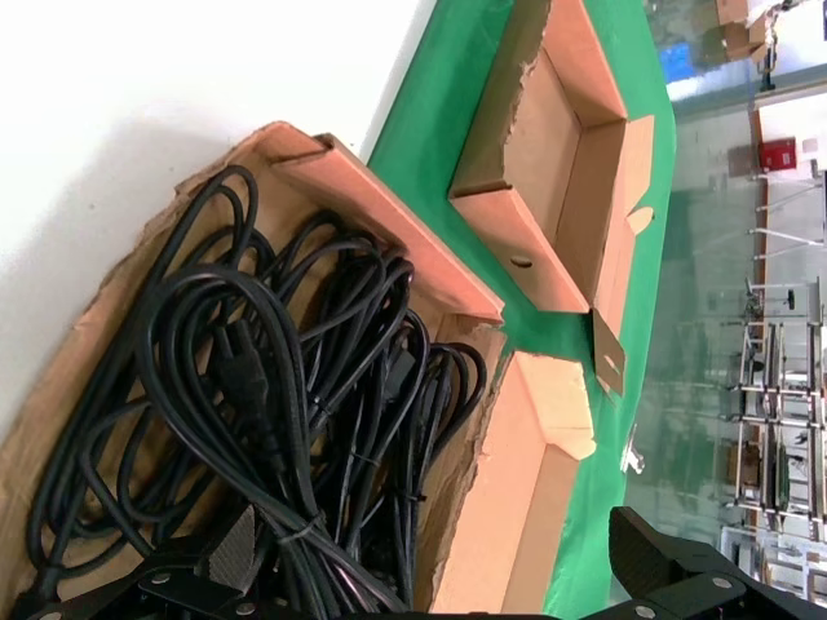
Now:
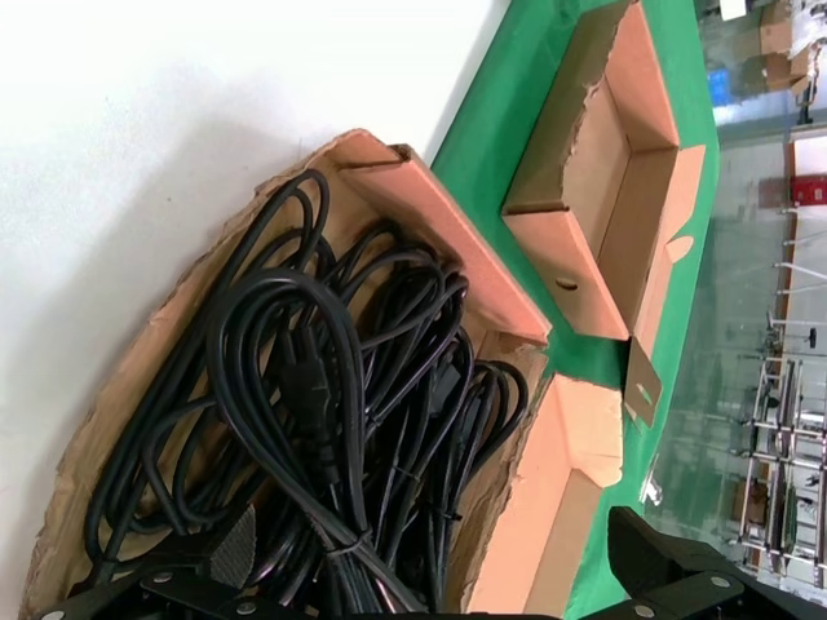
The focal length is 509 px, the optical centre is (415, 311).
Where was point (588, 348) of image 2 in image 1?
[553, 324]
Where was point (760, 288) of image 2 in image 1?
[737, 255]
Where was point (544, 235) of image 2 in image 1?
[492, 215]
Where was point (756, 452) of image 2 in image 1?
[745, 416]
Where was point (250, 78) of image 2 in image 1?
[168, 79]
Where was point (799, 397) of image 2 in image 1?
[782, 358]
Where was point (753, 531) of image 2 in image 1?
[749, 493]
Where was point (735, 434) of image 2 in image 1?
[724, 400]
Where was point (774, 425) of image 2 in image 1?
[761, 388]
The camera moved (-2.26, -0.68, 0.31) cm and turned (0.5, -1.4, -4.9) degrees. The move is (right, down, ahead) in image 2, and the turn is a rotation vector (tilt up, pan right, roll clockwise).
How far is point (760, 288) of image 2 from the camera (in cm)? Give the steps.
Match in image 1: (737, 255)
Lens distortion: small
Without the rotation = (737, 255) rotated by (-0.5, 1.4, 4.9) degrees = (758, 287)
Disparity in x = 758 - 760 = -2 px, too small to triangulate
Depth by eye: about 414.7 cm
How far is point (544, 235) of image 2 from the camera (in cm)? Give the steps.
Match in image 1: (492, 215)
Lens distortion: small
Without the rotation = (492, 215) rotated by (-0.5, 1.4, 4.9) degrees = (512, 227)
Disparity in x = 512 - 544 = -32 px
Pixels from centre = 512 - 415 = 97 px
Depth = (focal length * move right - pixels from centre * move ahead) / disparity = (509 * (-2.26) - 97 * 0.31) / (-32) = (-1150.34 - 30.07) / (-32) = -1180.41 / (-32) = 36.9 cm
